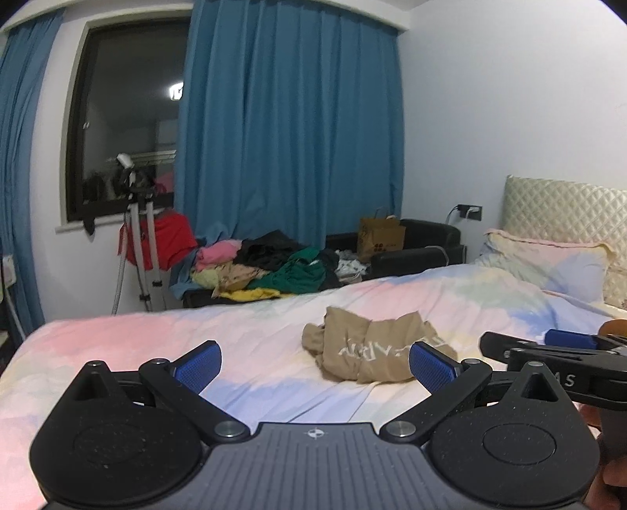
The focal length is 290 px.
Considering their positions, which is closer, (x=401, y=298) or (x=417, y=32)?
(x=401, y=298)

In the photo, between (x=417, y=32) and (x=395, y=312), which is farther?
(x=417, y=32)

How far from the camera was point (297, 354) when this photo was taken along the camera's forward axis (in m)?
0.591

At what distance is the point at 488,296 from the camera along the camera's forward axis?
0.830 m

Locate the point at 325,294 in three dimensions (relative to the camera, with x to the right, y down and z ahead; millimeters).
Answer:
(27, 67, 862)

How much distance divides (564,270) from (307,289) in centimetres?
120.0

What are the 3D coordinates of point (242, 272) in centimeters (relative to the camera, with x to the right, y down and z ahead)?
(-37.1, 0.1, 143.6)

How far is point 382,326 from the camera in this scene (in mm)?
630

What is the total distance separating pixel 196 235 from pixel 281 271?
589mm

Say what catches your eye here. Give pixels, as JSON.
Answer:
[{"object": "dark window", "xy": [125, 117]}, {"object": "quilted headboard", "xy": [568, 208]}]

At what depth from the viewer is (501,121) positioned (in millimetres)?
1278

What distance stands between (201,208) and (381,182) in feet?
4.337

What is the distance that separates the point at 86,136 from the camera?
1341 mm

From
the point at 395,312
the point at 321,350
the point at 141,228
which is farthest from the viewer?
the point at 141,228

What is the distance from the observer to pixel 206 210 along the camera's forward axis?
1629mm

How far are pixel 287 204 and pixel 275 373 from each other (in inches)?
59.38

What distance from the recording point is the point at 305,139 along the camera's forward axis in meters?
1.794

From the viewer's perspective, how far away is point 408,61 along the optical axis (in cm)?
180.1
